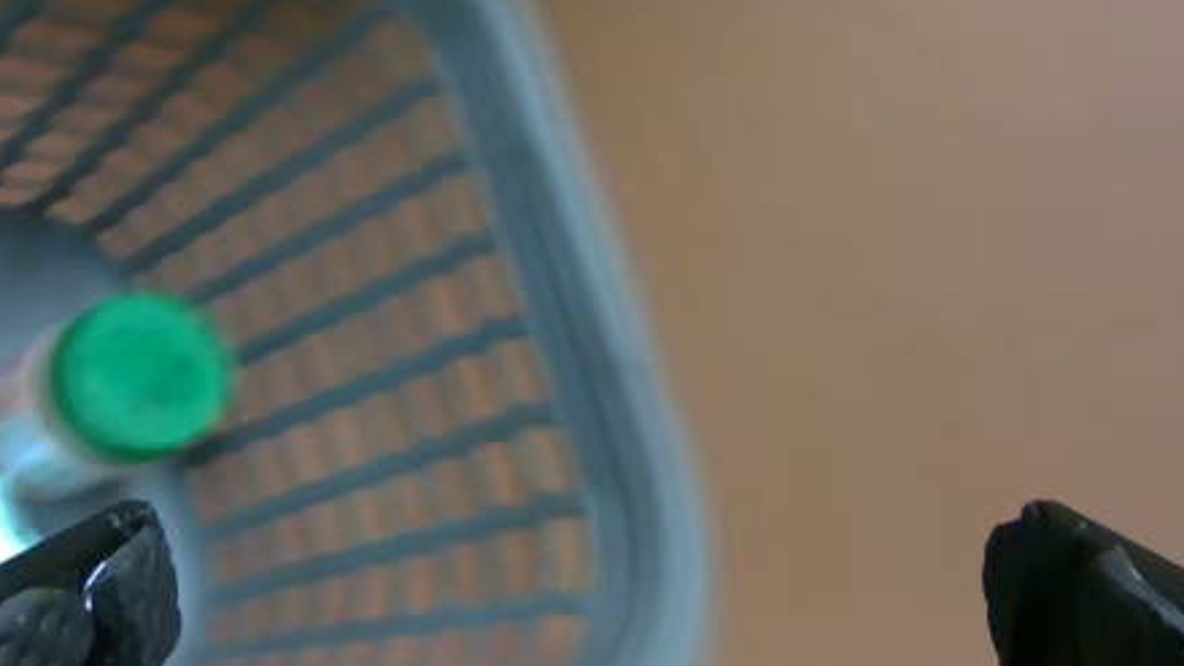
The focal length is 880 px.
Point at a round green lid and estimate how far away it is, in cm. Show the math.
Position in the image: (141, 354)
Edges: (60, 416), (217, 338)
Apparent span = √((217 − 60)² + (416 − 338)²) = 175 px
Physical span ≈ 6.4 cm
Distance from the camera = focal length × physical span ÷ apparent span = 880 × 6.4 ÷ 175 = 32.2 cm
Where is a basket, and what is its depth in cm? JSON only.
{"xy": [141, 57], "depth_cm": 33.2}
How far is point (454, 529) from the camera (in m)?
0.340
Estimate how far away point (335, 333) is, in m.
0.372
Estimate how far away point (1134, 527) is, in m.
0.486
